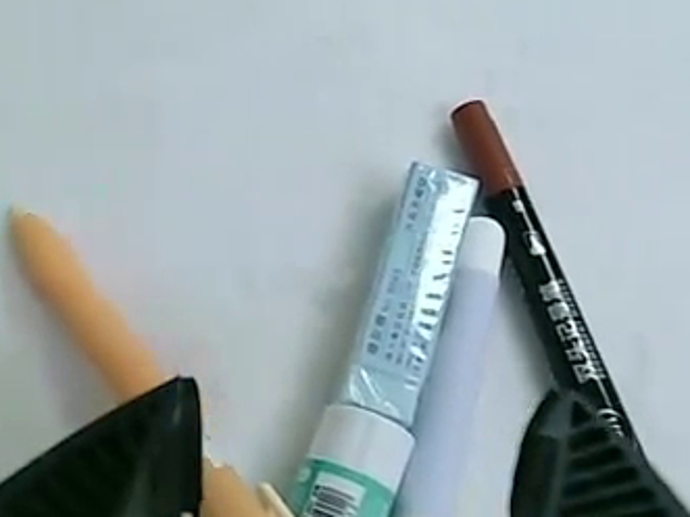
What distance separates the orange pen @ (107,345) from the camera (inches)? 7.7 in.
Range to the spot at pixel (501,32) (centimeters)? 25.5 cm.
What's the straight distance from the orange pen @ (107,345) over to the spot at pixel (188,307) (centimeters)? 2.3 cm.
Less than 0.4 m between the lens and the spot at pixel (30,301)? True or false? True.
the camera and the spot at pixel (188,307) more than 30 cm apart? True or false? False.
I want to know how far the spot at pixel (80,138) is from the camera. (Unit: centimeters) 22.0 cm.
